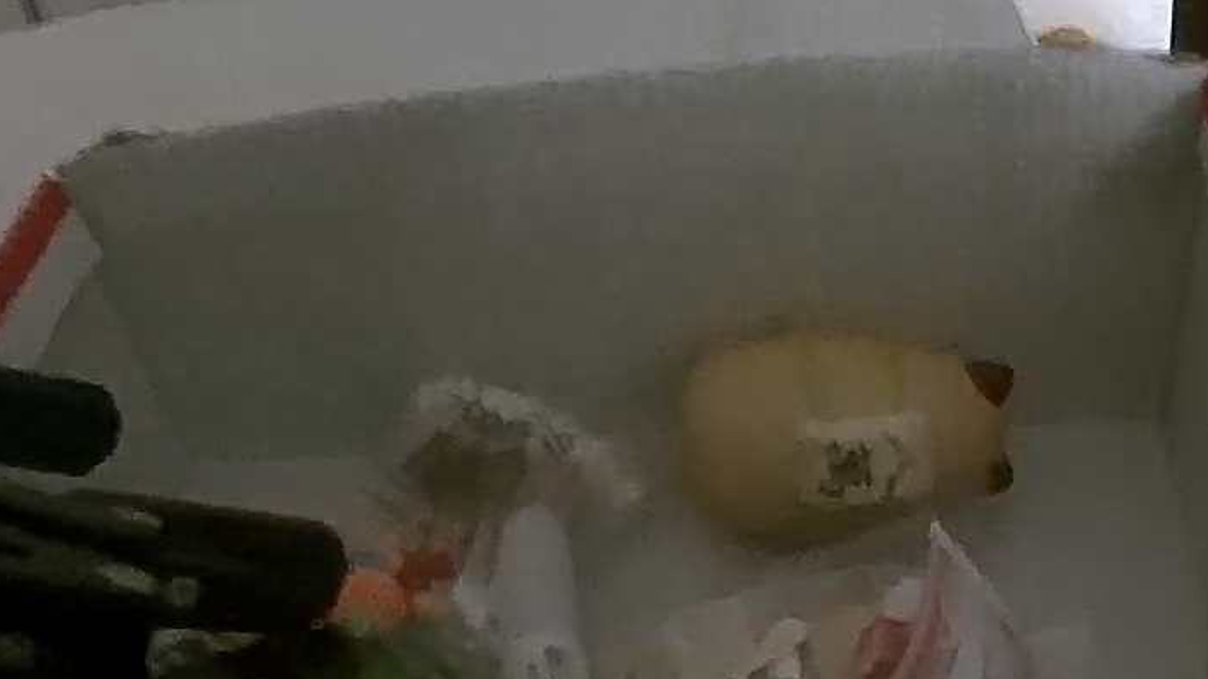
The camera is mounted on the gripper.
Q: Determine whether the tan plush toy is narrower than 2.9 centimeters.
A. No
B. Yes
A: A. No
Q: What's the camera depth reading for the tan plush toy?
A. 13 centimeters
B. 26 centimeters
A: B. 26 centimeters
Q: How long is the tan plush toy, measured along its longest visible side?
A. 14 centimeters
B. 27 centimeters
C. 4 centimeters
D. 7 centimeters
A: D. 7 centimeters
